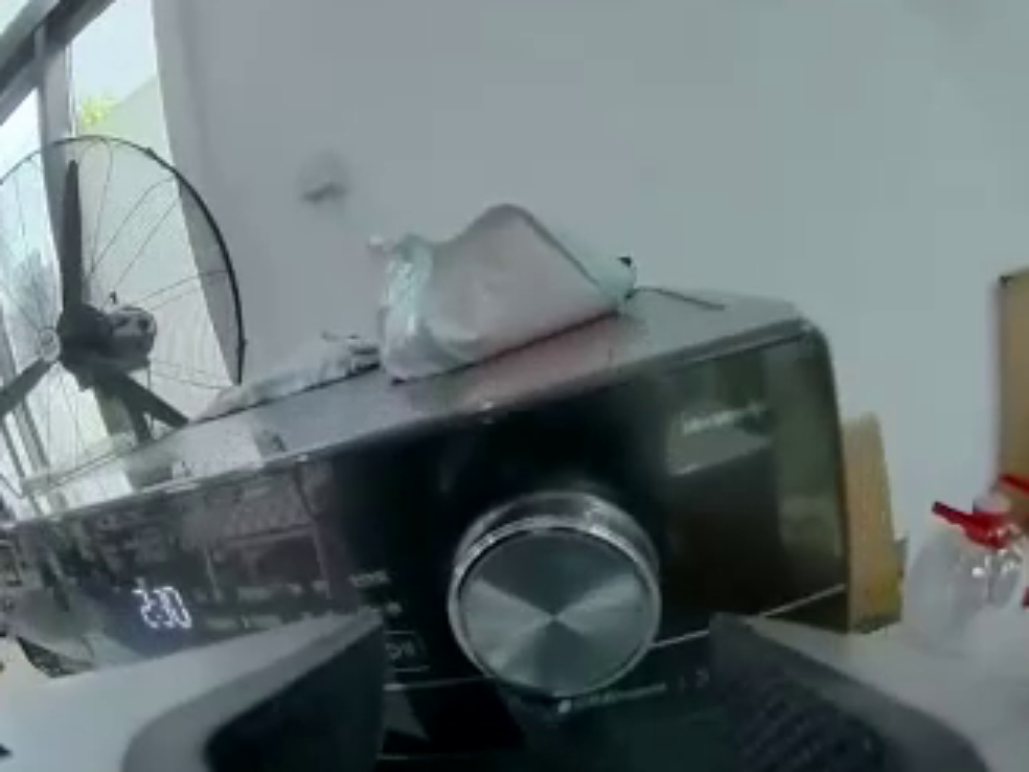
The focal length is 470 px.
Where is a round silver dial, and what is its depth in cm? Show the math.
Location: (553, 591)
Endpoints: (447, 594), (660, 594)
Apparent size = 660 - 447 = 213 px
True size ~ 7.0 cm
Depth = focal length * true size / apparent size = 470 * 7.0 / 213 = 15.4 cm
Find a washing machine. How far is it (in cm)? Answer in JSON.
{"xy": [738, 431], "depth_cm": 15.2}
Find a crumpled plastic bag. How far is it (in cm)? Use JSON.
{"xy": [494, 287], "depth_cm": 27.8}
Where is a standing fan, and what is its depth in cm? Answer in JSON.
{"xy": [111, 349], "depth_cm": 80.1}
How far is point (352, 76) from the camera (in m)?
0.91
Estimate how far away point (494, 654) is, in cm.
15.0
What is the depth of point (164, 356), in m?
1.03
